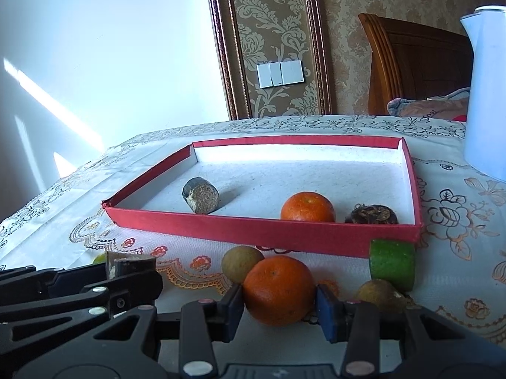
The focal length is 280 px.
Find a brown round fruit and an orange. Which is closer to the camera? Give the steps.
Brown round fruit: pixel (238, 260), depth ≈ 18.6 cm
Orange: pixel (278, 289), depth ≈ 13.2 cm
Depths: 13.2 < 18.6
Closer: orange
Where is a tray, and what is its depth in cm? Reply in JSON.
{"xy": [255, 173], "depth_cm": 35.6}
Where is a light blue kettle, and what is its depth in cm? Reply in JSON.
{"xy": [505, 155], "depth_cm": 25.6}
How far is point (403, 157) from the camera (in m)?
0.297
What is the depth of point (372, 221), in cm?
19.5
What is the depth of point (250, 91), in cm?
91.6
